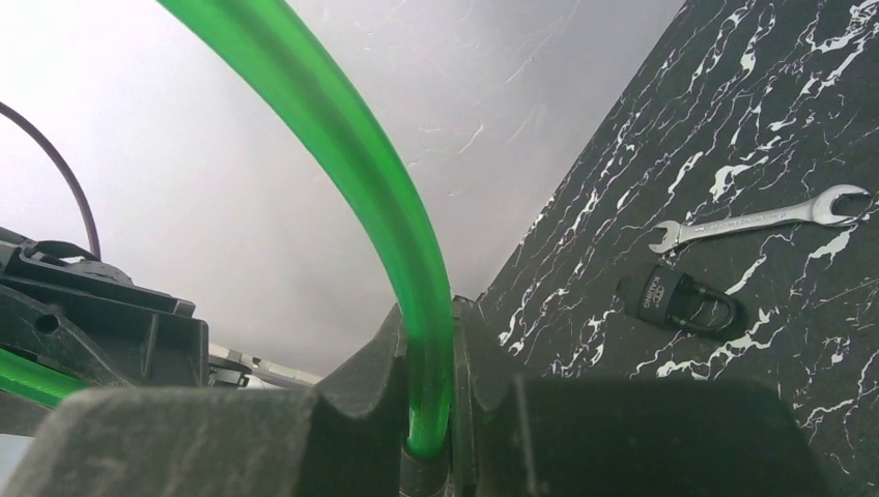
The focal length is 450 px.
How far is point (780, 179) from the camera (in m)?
0.39
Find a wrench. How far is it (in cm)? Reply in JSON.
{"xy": [813, 211], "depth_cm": 34.7}
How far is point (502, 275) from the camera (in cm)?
74.7
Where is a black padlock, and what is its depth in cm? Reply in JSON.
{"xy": [660, 292], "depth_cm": 42.0}
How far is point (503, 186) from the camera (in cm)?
75.2
